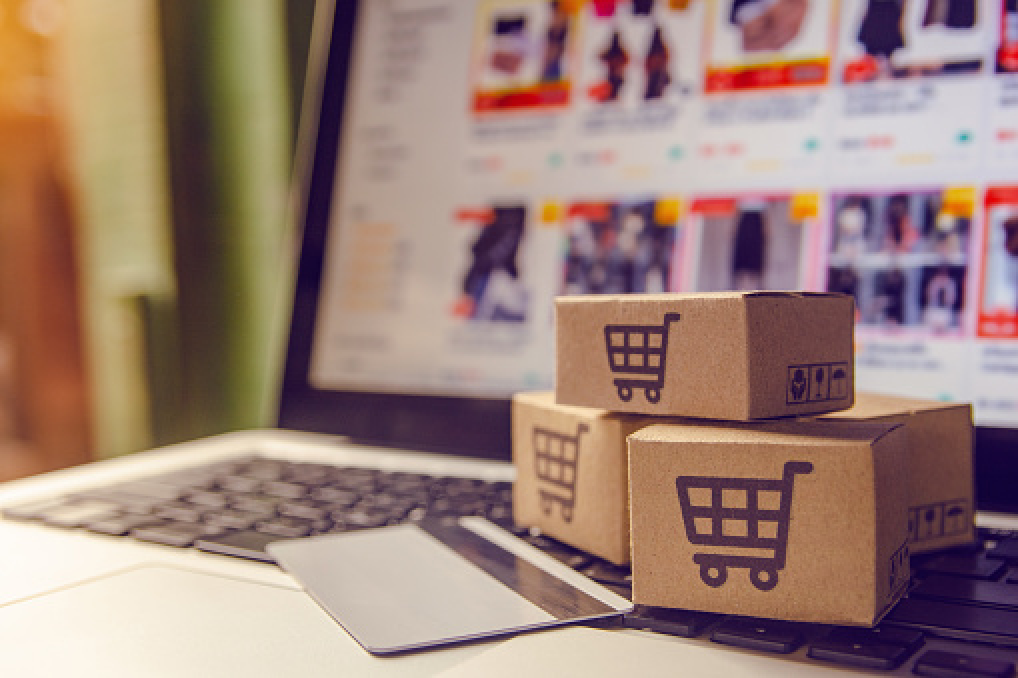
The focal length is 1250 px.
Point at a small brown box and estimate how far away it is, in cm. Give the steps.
Pixel: (707, 353)
Edge pixels: (557, 353), (853, 355)
Size in pixels = sqrt((853 - 557)^2 + (355 - 353)^2) = 296 px
Real size: about 6.1 cm
Distance from the camera = focal length * real size / size in pixels = 1250 * 6.1 / 296 = 25.8 cm
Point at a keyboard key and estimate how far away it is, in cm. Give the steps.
Pixel: (867, 647)
Edge pixels: (807, 653), (923, 643)
Size in pixels = sqrt((923 - 807)^2 + (653 - 643)^2) = 116 px
Real size: about 2.0 cm
Distance from the camera = focal length * real size / size in pixels = 1250 * 2.0 / 116 = 21.6 cm
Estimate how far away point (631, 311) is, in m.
0.264
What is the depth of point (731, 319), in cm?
24.8
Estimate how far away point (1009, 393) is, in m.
0.325
